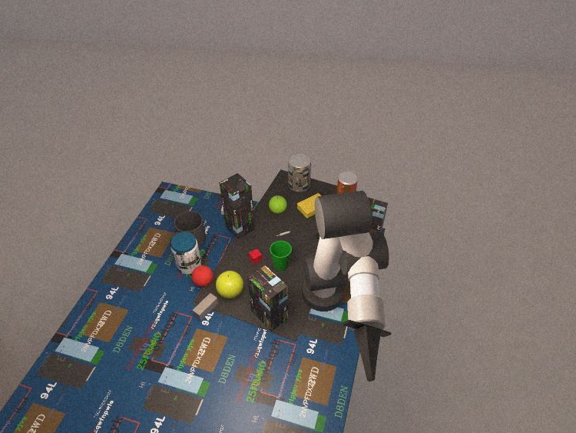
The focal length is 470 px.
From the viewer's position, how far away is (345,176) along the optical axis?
157.2 centimetres

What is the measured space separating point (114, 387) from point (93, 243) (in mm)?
1558

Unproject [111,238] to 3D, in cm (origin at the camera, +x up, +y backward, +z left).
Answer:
(-12.0, -262.9, 98.3)

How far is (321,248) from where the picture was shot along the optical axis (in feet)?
3.724

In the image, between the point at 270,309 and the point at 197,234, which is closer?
the point at 270,309

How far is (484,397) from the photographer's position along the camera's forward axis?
2.012m

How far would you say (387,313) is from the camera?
2.295 m

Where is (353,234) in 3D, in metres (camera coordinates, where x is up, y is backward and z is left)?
(-0.040, -1.027, -0.144)

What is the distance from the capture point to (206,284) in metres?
1.394

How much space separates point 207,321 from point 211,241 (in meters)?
0.300

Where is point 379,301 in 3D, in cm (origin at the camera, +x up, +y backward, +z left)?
(-18.7, -103.8, -20.3)

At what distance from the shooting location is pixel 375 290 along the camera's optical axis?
3.470ft

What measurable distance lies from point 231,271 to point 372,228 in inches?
17.96

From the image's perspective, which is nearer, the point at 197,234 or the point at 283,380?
the point at 283,380

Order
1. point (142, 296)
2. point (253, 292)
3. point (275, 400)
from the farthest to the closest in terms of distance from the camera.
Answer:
1. point (142, 296)
2. point (253, 292)
3. point (275, 400)

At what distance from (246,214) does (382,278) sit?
1177 mm

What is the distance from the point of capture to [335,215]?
38.43 inches

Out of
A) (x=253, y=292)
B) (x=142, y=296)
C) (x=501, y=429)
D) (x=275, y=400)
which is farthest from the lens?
(x=501, y=429)

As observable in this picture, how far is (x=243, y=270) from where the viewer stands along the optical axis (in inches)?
57.40

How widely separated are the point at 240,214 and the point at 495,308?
1516mm

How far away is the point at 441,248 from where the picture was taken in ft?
8.440

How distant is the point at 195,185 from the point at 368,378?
7.034ft
